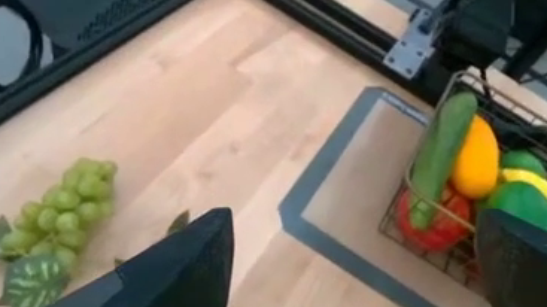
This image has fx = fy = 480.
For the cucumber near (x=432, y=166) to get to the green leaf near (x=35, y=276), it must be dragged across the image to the left.
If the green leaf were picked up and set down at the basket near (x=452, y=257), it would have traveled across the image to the right.
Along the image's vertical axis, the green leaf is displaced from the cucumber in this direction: down.
